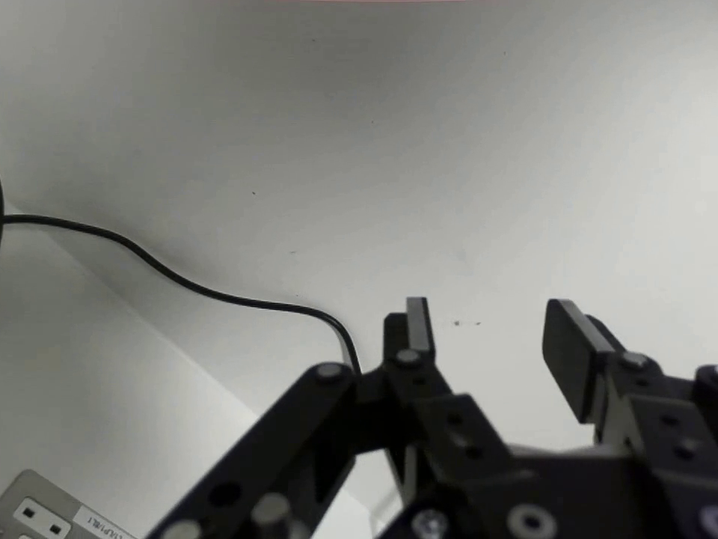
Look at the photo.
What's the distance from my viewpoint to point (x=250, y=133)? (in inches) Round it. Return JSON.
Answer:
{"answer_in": 15}
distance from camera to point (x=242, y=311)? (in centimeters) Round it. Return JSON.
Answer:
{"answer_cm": 49}
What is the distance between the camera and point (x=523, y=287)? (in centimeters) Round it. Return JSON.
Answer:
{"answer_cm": 42}
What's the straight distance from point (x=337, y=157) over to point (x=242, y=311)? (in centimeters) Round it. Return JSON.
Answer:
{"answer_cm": 19}
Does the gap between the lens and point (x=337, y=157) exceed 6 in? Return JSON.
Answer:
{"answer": true}
